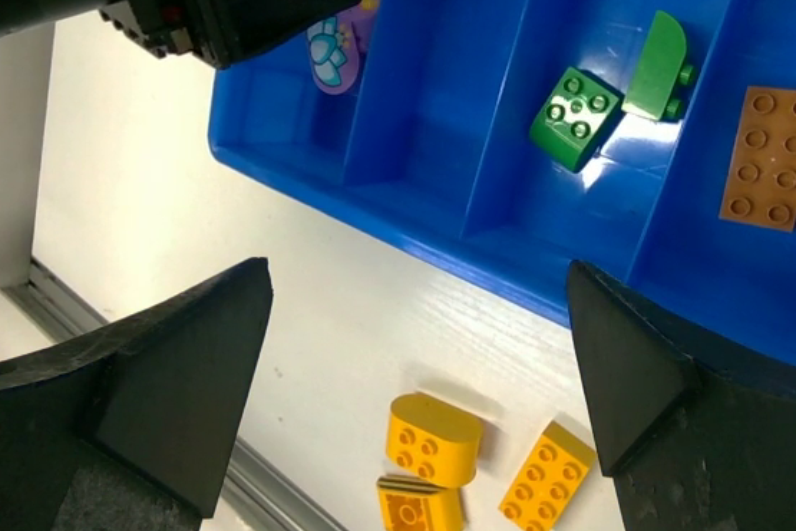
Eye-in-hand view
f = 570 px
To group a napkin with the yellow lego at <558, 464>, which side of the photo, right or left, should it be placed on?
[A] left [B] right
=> [B] right
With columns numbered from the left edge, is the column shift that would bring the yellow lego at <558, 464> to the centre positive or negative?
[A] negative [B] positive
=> [A] negative
